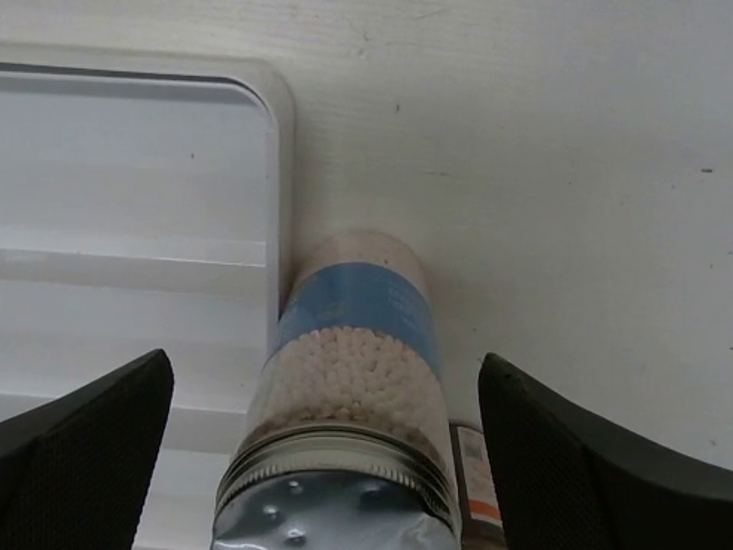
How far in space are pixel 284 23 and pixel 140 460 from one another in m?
0.167

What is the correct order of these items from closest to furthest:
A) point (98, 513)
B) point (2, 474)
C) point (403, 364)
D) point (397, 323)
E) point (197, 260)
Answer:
point (2, 474), point (98, 513), point (403, 364), point (397, 323), point (197, 260)

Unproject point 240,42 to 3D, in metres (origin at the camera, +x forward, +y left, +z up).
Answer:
(0.226, 0.049, 0.089)

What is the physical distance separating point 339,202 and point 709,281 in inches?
6.49

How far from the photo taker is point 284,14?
22.1cm

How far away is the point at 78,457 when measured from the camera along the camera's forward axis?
9.8 centimetres

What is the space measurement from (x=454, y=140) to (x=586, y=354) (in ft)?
0.388

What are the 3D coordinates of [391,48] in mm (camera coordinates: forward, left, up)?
(225, -9, 86)

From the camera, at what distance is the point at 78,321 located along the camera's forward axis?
0.877ft

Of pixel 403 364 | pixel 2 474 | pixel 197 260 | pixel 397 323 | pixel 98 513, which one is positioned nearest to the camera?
pixel 2 474

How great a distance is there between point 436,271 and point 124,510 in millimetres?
171

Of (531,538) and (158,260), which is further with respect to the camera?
(158,260)

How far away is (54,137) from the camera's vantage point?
234mm

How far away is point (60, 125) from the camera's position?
0.232m

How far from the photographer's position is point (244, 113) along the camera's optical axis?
22.9 centimetres

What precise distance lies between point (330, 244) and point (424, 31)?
0.090m

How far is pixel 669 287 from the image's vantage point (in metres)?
0.258

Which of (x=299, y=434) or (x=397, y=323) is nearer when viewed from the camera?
(x=299, y=434)

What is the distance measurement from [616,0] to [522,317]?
0.427ft

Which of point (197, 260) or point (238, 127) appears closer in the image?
point (238, 127)

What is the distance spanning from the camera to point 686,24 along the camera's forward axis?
21.9 cm

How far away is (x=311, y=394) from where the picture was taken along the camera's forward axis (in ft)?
0.467

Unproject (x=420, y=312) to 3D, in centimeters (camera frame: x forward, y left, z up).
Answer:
(20.1, -1.8, -1.3)
